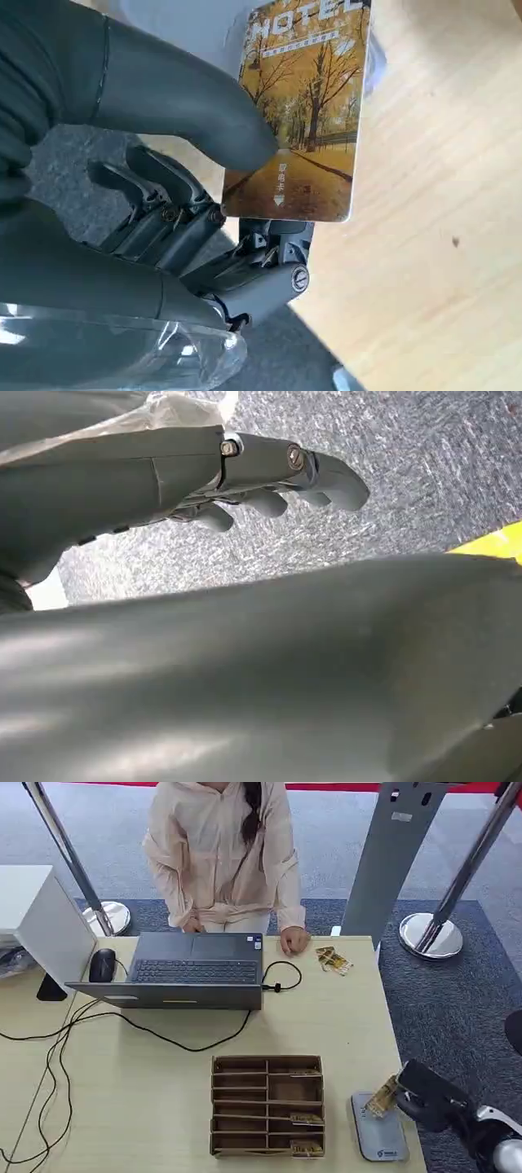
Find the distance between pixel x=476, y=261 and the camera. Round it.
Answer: Close to 23 cm.
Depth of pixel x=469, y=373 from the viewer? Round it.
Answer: 25 cm from the camera.
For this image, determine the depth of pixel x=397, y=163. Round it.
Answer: Close to 21 cm.
